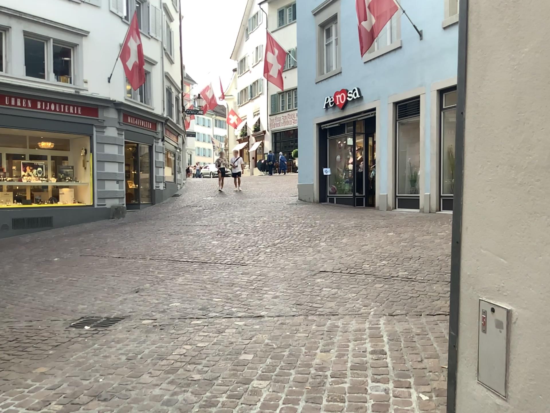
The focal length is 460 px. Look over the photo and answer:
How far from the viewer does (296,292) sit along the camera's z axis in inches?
195

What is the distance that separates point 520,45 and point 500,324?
0.90 m

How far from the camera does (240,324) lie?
3.97 m

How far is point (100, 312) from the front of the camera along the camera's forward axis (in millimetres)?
4766

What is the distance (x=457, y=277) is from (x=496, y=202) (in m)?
0.34

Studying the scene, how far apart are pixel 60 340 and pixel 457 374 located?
328cm

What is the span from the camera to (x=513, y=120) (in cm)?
146

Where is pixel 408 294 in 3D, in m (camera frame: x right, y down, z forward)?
(1.35, 0.86, 4.48)

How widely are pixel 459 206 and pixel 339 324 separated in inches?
88.4

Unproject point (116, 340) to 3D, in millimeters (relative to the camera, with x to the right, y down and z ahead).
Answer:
(-1269, 1093, 3748)

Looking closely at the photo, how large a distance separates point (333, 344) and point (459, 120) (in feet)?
6.88

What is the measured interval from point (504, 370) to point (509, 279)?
30 centimetres

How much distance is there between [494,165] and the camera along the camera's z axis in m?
1.54

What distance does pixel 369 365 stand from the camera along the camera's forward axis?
9.44 ft

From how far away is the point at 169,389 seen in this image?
268 cm

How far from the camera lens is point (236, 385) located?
270 cm

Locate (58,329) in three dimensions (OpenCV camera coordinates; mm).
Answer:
(-1946, 1120, 4176)

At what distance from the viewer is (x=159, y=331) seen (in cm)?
395
